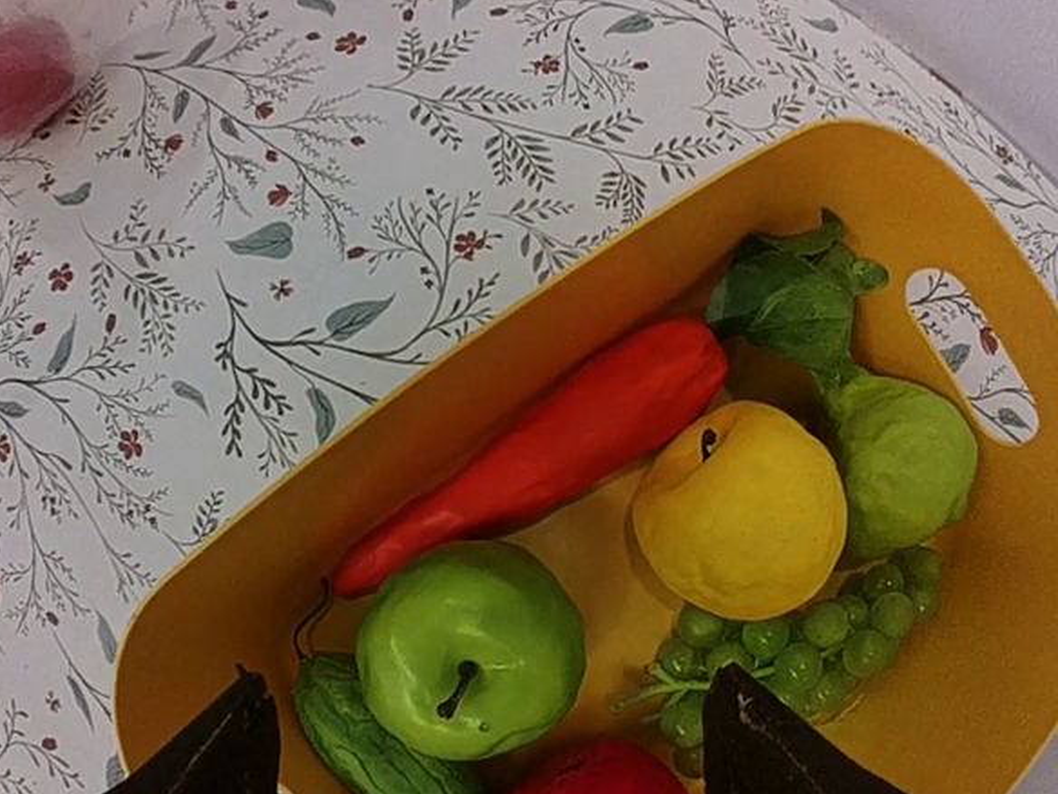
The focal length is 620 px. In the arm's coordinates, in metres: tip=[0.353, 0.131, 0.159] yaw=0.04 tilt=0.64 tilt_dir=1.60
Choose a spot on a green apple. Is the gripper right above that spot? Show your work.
Green apple: at (471, 649)
Going straight down, the gripper lands at: (487, 620)
Gap right in the image ≈ -0.005 m
Gap up in the image ≈ -0.010 m
Image right, in the arm's axes = (cos(yaw), sin(yaw)) = (cos(0.04), sin(0.04)) = (0.999, 0.040)
Image up, in the arm's axes = (-sin(yaw), cos(yaw)) = (-0.040, 0.999)
Move = gap right × image right + gap up × image up = -0.005 × (0.999, 0.040) + (-0.010) × (-0.040, 0.999) = (-0.005, -0.010) m
Target = tip + move = (0.353, 0.131) + (-0.005, -0.010) = (0.348, 0.121) m
Distance to move = √((-0.005)² + (-0.010)²) = 0.011 m
Lined up (within 0.02 m)? 0.011 < 0.02, so yes
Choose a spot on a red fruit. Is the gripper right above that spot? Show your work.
Red fruit: at (605, 782)
Going straight down, the gripper lands at: (487, 620)
Gap right in the image ≈ 0.038 m
Gap up in the image ≈ -0.064 m
Image right, in the arm's axes = (cos(yaw), sin(yaw)) = (cos(0.04), sin(0.04)) = (0.999, 0.040)
Image up, in the arm's axes = (-sin(yaw), cos(yaw)) = (-0.040, 0.999)
Move = gap right × image right + gap up × image up = 0.038 × (0.999, 0.040) + (-0.064) × (-0.040, 0.999) = (0.041, -0.062) m
Target = tip + move = (0.353, 0.131) + (0.041, -0.062) = (0.394, 0.069) m
Distance to move = √(0.041² + (-0.062)²) = 0.074 m
Lined up (within 0.02 m)? 0.074 ≥ 0.02, so no
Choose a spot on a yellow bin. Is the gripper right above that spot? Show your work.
Yellow bin: at (955, 722)
Going straight down, the gripper lands at: (487, 620)
Gap right in the image ≈ 0.169 m
Gap up in the image ≈ -0.060 m
Image right, in the arm's axes = (cos(yaw), sin(yaw)) = (cos(0.04), sin(0.04)) = (0.999, 0.040)
Image up, in the arm's axes = (-sin(yaw), cos(yaw)) = (-0.040, 0.999)
Move = gap right × image right + gap up × image up = 0.169 × (0.999, 0.040) + (-0.060) × (-0.040, 0.999) = (0.171, -0.053) m
Target = tip + move = (0.353, 0.131) + (0.171, -0.053) = (0.524, 0.078) m
Distance to move = √(0.171² + (-0.053)²) = 0.179 m
Lined up (within 0.02 m)? 0.179 ≥ 0.02, so no
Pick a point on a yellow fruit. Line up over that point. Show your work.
Yellow fruit: at (738, 510)
Going straight down, the gripper lands at: (487, 620)
Gap right in the image ≈ 0.079 m
Gap up in the image ≈ 0.029 m
Image right, in the arm's axes = (cos(yaw), sin(yaw)) = (cos(0.04), sin(0.04)) = (0.999, 0.040)
Image up, in the arm's axes = (-sin(yaw), cos(yaw)) = (-0.040, 0.999)
Move = gap right × image right + gap up × image up = 0.079 × (0.999, 0.040) + 0.029 × (-0.040, 0.999) = (0.078, 0.032) m
Target = tip + move = (0.353, 0.131) + (0.078, 0.032) = (0.431, 0.163) m
Distance to move = √(0.078² + 0.032²) = 0.084 m
Lined up before the move (within 0.02 m)? 0.084 ≥ 0.02, so no
